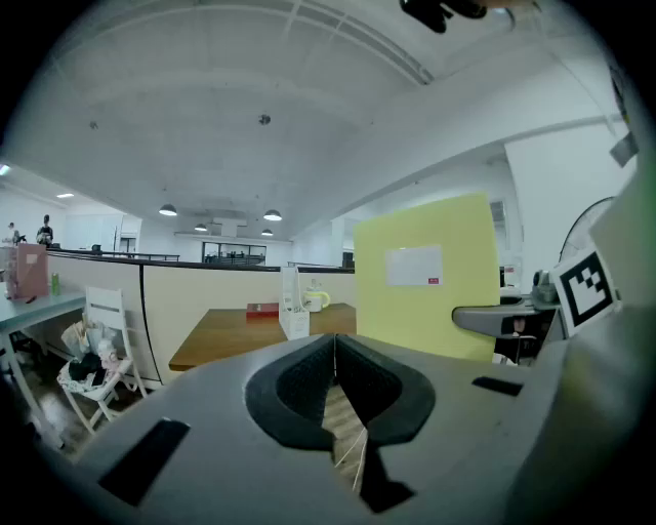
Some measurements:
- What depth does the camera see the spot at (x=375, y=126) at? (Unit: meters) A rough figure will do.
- Roughly 2.07 m from the viewpoint.
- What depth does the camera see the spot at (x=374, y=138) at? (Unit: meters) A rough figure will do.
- Roughly 2.11 m from the viewpoint.
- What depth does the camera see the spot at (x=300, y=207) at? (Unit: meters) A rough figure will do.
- Roughly 4.94 m from the viewpoint.
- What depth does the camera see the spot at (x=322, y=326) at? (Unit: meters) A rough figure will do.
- Roughly 0.77 m from the viewpoint.
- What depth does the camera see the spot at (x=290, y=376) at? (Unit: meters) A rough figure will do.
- Roughly 0.06 m from the viewpoint.
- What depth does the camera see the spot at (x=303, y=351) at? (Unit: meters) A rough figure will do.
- Roughly 0.08 m from the viewpoint.
